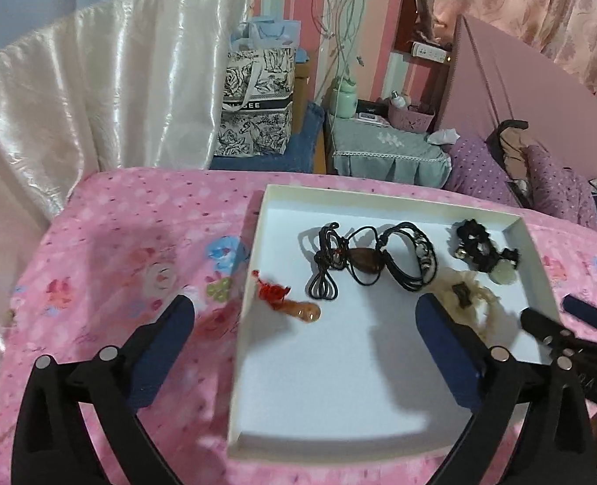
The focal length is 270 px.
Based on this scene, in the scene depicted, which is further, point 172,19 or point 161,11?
point 172,19

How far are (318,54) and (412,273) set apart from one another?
101.9cm

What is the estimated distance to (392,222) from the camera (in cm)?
28.7

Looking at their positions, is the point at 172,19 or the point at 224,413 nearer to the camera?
the point at 224,413

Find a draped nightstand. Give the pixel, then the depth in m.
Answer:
[386,153], 0.896 m

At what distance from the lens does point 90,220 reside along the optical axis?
25.7cm

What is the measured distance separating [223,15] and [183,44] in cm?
9.9

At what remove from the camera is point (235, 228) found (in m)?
0.263

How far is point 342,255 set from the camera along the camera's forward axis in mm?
255

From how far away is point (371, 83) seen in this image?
3.205 feet

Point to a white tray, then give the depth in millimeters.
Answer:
[390, 206], 275 millimeters

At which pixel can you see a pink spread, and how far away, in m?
(128, 228), 0.257 m

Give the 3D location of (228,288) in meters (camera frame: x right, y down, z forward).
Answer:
(-0.060, 0.040, 0.226)

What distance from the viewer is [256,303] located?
22.5 cm

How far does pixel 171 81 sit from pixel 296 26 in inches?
25.91

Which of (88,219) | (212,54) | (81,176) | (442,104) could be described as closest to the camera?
(88,219)

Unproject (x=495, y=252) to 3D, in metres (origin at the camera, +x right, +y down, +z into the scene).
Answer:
(0.231, 0.017, 0.257)

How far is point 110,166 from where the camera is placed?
1.254ft

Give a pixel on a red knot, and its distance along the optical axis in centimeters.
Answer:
[272, 293], 22.5 centimeters

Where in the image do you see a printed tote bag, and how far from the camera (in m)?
(259, 105), 0.665 m

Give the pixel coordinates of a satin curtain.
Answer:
(84,96)

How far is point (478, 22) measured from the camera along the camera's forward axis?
60.6 centimetres

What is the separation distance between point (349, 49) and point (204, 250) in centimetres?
102.7
